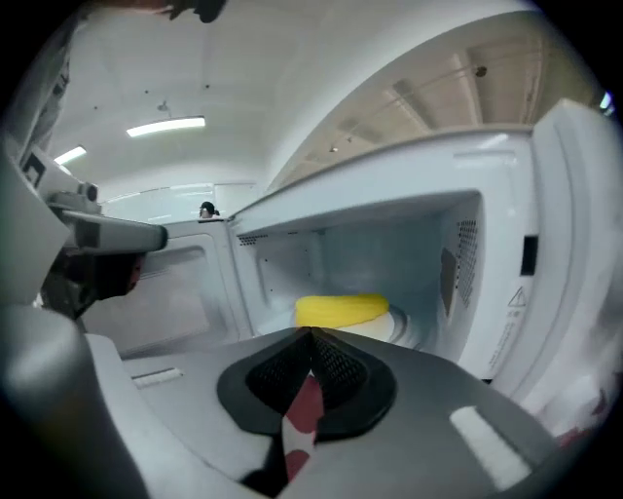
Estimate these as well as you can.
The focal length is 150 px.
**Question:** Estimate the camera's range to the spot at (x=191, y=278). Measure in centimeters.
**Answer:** 18.7

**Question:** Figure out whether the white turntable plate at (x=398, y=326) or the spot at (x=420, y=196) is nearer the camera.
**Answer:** spot at (x=420, y=196)

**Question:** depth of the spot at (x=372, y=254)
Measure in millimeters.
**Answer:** 340

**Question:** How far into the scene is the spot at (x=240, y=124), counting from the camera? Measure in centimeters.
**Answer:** 221.2

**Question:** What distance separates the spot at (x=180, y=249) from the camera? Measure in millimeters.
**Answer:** 170

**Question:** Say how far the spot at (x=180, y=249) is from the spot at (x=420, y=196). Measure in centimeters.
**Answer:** 27.3

